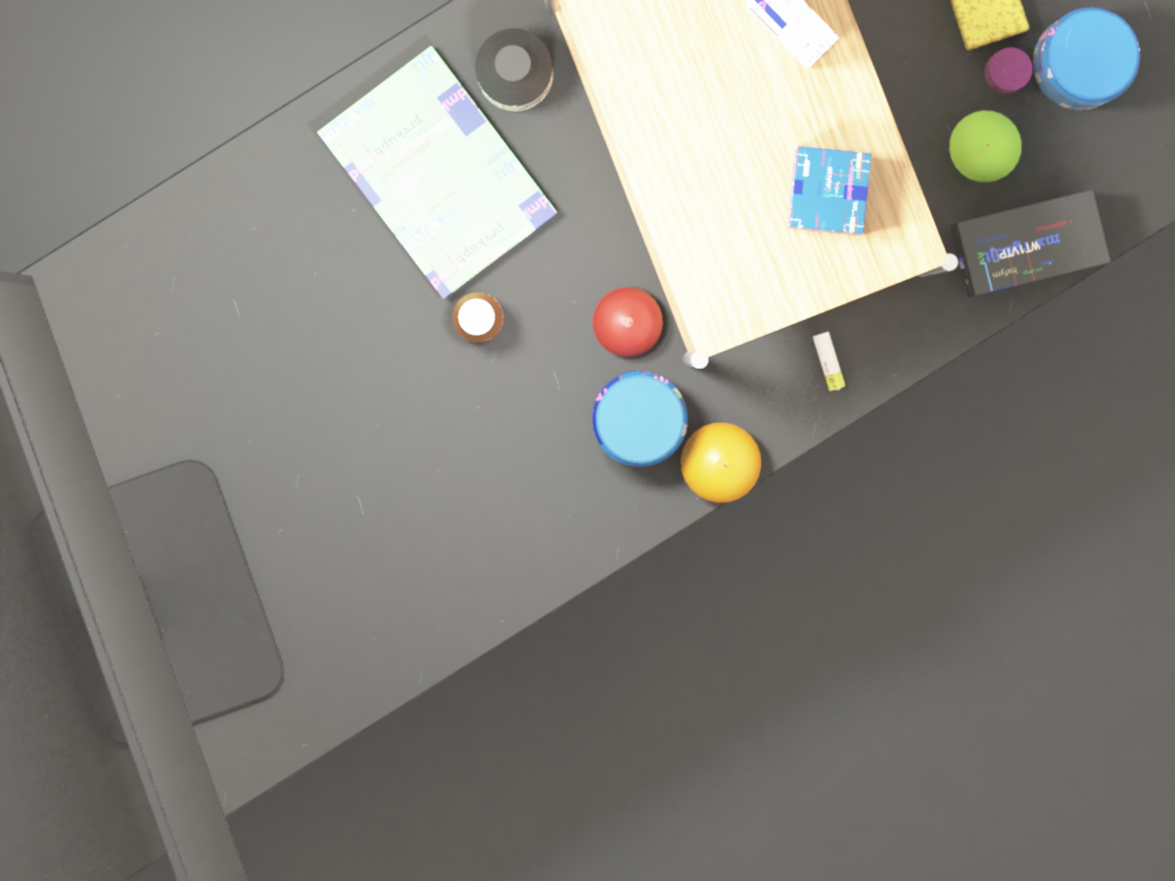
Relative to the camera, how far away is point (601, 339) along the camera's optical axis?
11.966 ft

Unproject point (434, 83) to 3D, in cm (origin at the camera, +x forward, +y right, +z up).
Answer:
(365.0, -13.3, 30.9)

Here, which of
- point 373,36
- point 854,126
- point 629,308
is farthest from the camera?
point 373,36

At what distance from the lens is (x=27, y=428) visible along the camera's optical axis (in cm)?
322.1

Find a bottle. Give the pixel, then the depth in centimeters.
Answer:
(514, 69), 353.3 centimeters

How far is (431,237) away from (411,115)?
0.107m

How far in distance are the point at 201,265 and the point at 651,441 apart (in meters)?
0.434

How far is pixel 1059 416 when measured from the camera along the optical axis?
4.364 metres

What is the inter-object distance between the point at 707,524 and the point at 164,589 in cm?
84.5

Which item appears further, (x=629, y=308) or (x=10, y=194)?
(x=10, y=194)

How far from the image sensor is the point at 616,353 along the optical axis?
3653 millimetres

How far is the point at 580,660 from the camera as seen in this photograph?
436.9 cm

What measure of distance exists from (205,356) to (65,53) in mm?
770

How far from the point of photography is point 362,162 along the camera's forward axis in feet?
11.981

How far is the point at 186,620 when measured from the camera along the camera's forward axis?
3684 millimetres

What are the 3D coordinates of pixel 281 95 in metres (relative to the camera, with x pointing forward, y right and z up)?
(4.357, -0.317, 0.357)

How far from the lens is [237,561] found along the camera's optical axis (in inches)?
144.99

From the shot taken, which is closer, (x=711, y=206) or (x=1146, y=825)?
(x=711, y=206)
